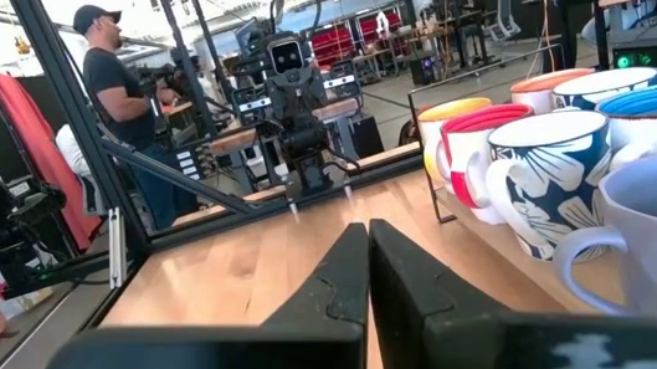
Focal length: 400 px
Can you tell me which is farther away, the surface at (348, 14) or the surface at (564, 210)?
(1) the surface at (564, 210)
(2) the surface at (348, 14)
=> 2
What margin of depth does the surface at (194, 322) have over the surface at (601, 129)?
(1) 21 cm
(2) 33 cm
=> 1
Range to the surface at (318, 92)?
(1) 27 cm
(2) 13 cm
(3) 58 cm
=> 3
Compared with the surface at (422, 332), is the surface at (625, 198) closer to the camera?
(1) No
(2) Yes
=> 1
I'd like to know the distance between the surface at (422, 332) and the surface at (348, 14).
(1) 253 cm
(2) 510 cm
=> 2
